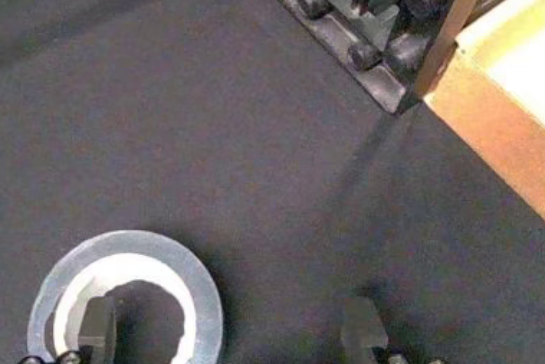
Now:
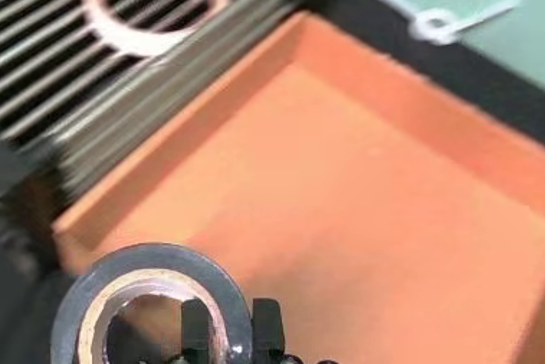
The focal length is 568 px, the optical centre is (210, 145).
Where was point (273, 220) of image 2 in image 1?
out of view
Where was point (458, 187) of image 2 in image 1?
out of view
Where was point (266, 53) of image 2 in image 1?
out of view
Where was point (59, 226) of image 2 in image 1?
[464, 42]
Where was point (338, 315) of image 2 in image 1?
out of view
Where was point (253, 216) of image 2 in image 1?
out of view
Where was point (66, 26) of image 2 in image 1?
out of view
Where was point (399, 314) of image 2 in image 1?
out of view
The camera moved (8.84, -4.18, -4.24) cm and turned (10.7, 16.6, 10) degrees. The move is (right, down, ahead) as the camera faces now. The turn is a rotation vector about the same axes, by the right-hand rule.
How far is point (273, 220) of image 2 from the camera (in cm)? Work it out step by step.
Match in image 1: out of view, so can't triangulate
Depth ~ 30.1 cm
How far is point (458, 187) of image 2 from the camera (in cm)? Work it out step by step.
Match in image 1: out of view, so can't triangulate
Depth ~ 32.4 cm
